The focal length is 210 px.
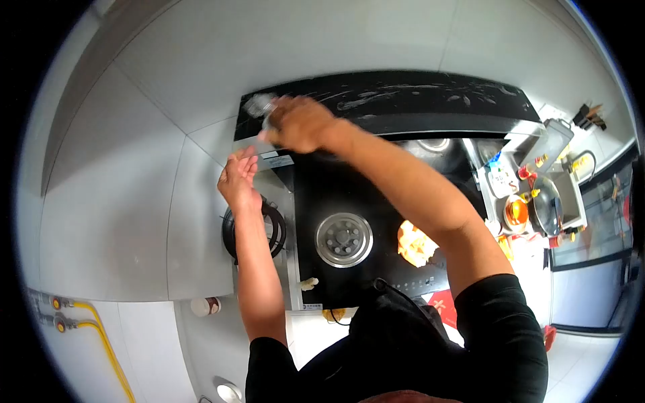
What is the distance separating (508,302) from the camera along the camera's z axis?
0.142m

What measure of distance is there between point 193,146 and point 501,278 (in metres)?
0.842

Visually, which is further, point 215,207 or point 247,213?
point 215,207

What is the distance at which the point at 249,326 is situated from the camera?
34.6 cm

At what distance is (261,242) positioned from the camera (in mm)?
375

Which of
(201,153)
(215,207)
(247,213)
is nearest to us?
(247,213)

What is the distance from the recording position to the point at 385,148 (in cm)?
27.6

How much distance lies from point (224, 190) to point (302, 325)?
55.05 inches

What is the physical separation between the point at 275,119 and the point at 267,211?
464 millimetres

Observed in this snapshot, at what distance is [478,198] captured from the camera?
783 mm

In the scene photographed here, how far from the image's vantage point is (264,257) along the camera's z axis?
1.226ft

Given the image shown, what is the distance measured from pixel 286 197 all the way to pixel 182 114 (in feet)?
1.787

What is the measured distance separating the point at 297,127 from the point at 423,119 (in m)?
0.258

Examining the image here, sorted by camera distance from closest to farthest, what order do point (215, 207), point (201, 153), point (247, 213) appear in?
point (247, 213) < point (201, 153) < point (215, 207)

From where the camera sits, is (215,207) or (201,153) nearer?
(201,153)

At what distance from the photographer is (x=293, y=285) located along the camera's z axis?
762mm

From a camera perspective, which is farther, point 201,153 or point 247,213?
point 201,153

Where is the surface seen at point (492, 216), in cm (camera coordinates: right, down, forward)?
(74.6, 3.8, 74.5)

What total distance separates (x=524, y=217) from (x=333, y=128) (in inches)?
39.12

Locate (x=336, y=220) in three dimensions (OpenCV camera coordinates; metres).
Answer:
(0.018, 0.045, 0.760)

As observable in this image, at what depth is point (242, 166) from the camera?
40.0 cm

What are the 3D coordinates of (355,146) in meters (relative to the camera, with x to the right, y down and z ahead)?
(0.033, -0.087, 0.280)

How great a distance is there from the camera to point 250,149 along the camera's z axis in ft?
1.295
